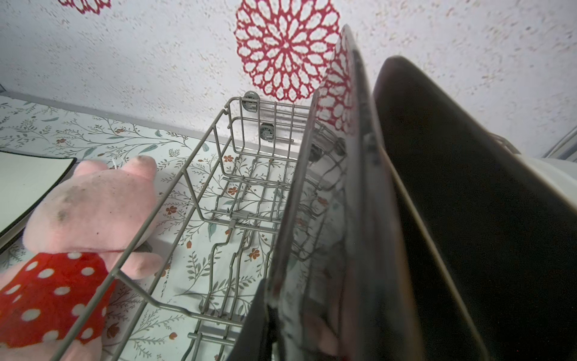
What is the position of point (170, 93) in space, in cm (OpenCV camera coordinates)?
(-24.2, -16.2, 42.3)

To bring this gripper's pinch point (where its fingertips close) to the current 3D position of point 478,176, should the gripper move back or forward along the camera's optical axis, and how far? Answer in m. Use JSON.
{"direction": "back", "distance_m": 0.019}

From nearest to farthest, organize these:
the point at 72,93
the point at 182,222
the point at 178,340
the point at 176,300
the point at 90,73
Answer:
1. the point at 178,340
2. the point at 176,300
3. the point at 182,222
4. the point at 90,73
5. the point at 72,93

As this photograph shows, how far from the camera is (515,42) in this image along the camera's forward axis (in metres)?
0.258

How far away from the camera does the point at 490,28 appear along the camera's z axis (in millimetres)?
255

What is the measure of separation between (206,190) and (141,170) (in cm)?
9.6

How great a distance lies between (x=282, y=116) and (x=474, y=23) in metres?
0.286

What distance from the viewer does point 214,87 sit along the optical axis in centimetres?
39.4

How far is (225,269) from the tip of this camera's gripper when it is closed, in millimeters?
173

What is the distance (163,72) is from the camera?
395 mm

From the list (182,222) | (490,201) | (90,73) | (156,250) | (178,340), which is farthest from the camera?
(90,73)

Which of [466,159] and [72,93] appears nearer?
[466,159]

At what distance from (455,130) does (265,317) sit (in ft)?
0.335

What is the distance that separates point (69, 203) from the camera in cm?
19.3

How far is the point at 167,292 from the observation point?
0.730 feet

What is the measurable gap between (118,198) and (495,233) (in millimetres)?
288

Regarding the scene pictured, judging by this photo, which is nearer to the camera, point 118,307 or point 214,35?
point 118,307

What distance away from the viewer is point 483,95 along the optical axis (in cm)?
30.2

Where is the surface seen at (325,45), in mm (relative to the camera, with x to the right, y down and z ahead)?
(59, -186, 308)

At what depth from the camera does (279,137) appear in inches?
15.63

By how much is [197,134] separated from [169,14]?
0.639 feet

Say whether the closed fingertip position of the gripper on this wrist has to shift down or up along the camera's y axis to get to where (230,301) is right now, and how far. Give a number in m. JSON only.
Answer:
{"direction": "down", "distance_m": 0.078}

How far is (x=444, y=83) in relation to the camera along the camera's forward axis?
0.997ft

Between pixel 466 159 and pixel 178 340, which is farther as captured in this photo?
pixel 178 340

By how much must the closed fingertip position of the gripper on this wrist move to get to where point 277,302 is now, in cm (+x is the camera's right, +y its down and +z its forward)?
(-0.2, -1.0, -2.5)

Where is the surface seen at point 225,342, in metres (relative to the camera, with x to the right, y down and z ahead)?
(-0.059, 0.152, 0.196)

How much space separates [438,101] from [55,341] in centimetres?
28.9
